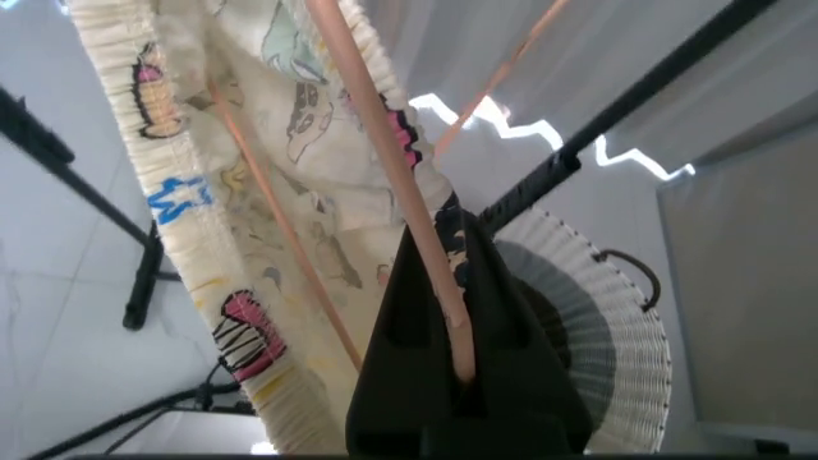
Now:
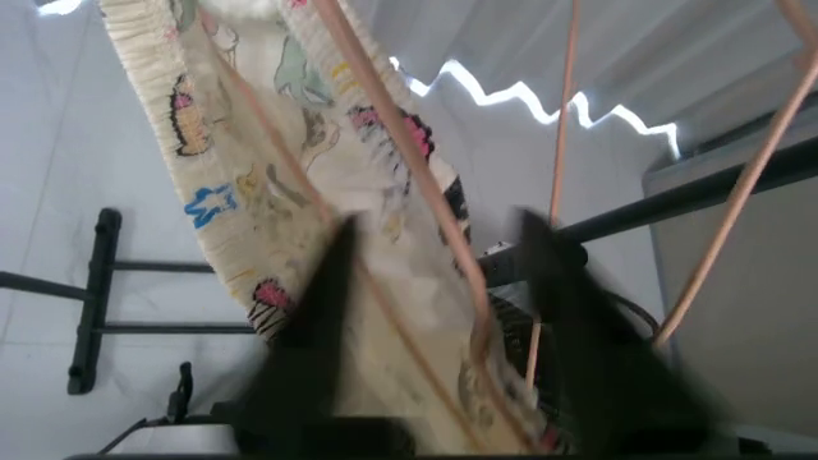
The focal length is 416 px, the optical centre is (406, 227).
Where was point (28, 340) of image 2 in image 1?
[96, 277]
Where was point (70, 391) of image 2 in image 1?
[125, 324]
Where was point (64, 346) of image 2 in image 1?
[124, 286]
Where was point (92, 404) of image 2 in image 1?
[142, 340]
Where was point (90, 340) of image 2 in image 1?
[146, 284]
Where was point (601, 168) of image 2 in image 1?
[616, 203]
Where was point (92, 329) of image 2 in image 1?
[149, 274]
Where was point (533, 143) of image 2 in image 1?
hidden
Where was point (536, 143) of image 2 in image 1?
hidden
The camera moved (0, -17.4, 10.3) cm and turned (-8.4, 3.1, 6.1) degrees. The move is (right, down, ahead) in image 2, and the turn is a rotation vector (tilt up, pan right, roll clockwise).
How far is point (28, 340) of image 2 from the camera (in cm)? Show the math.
Match in image 1: (96, 277)
Lens distortion: small
With the camera's turn undone = (96, 277) rotated by (8.4, -3.1, -6.1) degrees = (68, 251)
Shift in y = 251 - 340 = -89 px
Pixels from centre = 251 - 227 = 24 px
Depth = (focal length * move down - pixels from centre * move ahead) / shift = (416 * (-17.4) - 24 * 10.3) / (-89) = (-7238.4 - 247.2) / (-89) = -7485.6 / (-89) = 84.1 cm
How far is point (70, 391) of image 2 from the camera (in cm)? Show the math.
Match in image 1: (125, 324)
Lens distortion: small
With the camera's turn undone = (125, 324) rotated by (8.4, -3.1, -6.1) degrees = (109, 294)
Shift in y = 294 - 391 = -97 px
Pixels from centre = 294 - 227 = 67 px
Depth = (focal length * move down - pixels from centre * move ahead) / shift = (416 * (-17.4) - 67 * 10.3) / (-97) = (-7238.4 - 690.1) / (-97) = -7928.5 / (-97) = 81.7 cm
